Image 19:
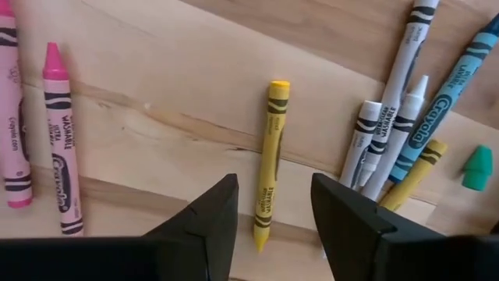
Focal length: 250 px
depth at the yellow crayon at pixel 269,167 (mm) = 123
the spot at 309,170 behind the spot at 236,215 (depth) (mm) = 39
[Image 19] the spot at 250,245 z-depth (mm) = 146
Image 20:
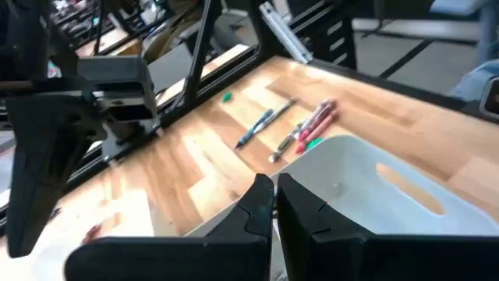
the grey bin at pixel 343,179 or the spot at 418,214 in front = spot at 418,214
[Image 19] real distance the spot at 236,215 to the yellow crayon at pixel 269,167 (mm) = 36
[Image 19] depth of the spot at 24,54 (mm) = 100
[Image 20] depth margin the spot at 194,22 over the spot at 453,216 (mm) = 1494
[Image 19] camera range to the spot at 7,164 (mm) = 109
